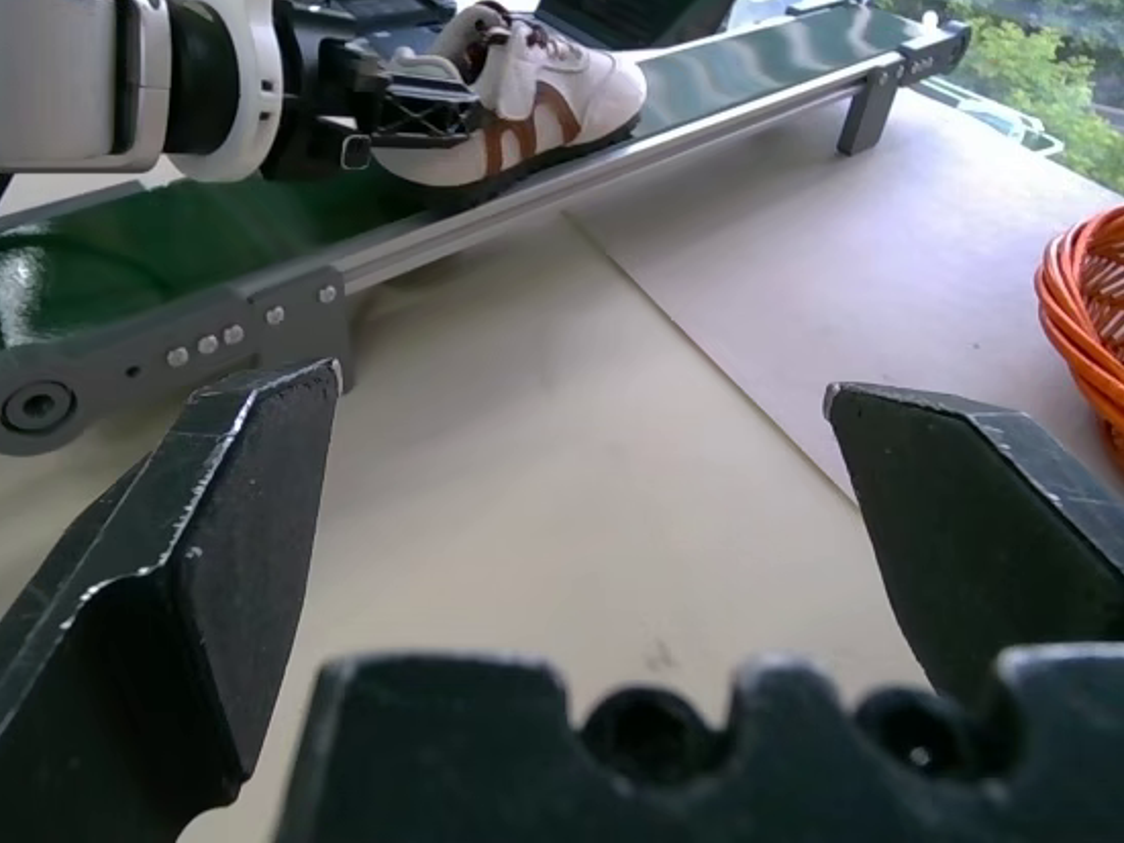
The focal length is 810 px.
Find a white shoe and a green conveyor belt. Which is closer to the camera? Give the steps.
White shoe: pixel (562, 98), depth ≈ 33.6 cm
Green conveyor belt: pixel (94, 266), depth ≈ 29.1 cm
Compare the depths: 29.1 < 33.6
Answer: green conveyor belt
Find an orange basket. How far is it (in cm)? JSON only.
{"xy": [1114, 282], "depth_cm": 35.0}
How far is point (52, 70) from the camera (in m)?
0.213
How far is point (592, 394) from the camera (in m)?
0.332
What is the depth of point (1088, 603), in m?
0.061
